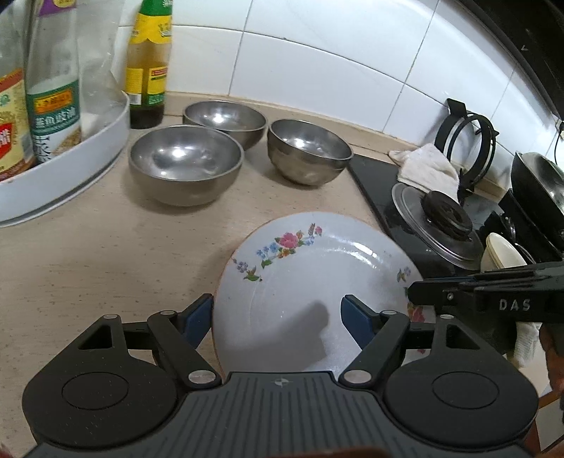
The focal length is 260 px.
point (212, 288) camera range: 20.1 cm
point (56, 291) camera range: 15.0 cm
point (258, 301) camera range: 15.2 cm
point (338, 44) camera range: 36.4 cm
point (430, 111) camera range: 47.7 cm
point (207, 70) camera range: 36.9 cm
